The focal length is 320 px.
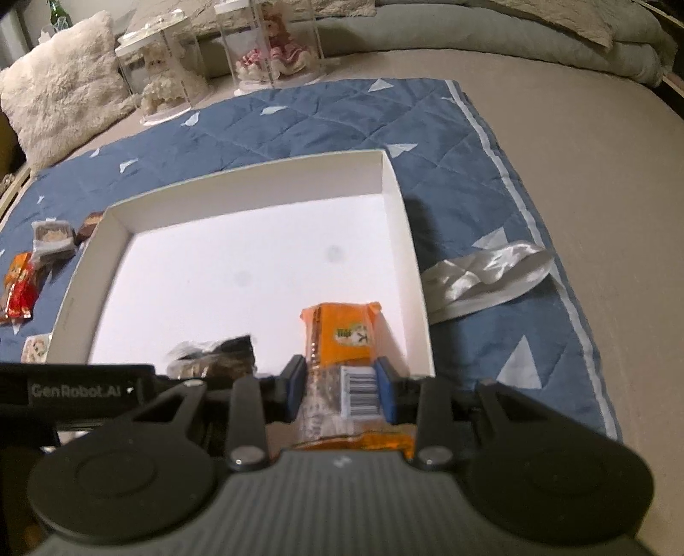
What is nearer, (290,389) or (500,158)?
(290,389)

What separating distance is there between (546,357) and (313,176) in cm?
25.7

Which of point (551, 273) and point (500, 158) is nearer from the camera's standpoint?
point (551, 273)

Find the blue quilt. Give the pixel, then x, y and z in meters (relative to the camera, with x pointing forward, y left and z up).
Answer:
(299, 124), at (0.396, 0.060, 0.231)

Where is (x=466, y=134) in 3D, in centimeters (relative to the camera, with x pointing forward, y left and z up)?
(35.5, -16.0, 20.3)

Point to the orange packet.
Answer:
(342, 338)

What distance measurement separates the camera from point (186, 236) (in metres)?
0.31

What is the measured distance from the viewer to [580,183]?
12.24 inches

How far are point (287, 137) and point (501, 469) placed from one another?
424 millimetres

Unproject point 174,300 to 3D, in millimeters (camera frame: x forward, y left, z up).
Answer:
(268, 158, -9)

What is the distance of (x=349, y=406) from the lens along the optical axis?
0.399ft

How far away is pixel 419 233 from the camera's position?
281 mm

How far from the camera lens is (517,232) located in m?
0.27

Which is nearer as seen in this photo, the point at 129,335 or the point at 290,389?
the point at 290,389

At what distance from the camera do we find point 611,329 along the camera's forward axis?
0.692 feet

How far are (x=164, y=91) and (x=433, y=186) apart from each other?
62.3 cm

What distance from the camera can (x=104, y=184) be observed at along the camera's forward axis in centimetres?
41.3

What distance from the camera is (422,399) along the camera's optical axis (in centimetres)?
8.3

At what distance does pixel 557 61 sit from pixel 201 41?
0.98 metres
